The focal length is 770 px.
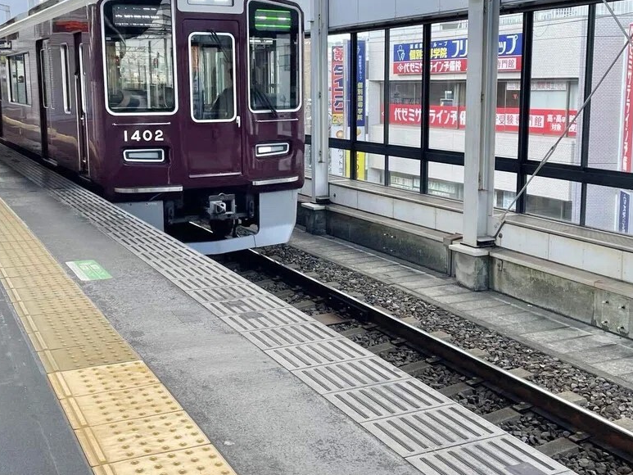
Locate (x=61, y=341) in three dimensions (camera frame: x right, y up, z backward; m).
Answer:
(-1.27, -0.52, -3.84)

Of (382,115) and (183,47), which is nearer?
(183,47)

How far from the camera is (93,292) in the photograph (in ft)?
15.6

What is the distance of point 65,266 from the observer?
211 inches

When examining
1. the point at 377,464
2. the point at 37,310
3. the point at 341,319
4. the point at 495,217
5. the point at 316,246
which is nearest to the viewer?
the point at 377,464

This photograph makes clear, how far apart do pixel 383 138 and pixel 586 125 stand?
365 centimetres

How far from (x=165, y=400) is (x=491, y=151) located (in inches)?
214

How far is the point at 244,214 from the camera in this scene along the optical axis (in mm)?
8371

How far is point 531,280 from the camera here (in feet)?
23.9

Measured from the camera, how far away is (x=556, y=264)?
7292 millimetres

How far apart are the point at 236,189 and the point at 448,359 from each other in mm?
3403

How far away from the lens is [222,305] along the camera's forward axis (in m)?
4.56

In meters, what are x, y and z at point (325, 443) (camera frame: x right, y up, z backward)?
(0.03, -0.75, -2.84)

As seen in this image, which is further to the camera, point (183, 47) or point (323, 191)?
point (323, 191)

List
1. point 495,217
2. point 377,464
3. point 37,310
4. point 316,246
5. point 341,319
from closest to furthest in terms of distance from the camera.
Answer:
point 377,464, point 37,310, point 341,319, point 495,217, point 316,246

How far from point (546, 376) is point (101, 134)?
464 cm

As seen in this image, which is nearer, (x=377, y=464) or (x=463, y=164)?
(x=377, y=464)

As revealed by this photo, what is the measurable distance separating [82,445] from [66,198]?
5751 millimetres

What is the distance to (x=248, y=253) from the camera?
9063 millimetres

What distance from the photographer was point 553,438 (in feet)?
14.9

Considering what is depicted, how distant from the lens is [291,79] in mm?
8119

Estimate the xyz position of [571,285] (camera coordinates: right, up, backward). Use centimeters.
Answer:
(225, -42, -681)

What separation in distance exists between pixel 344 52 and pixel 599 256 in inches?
224
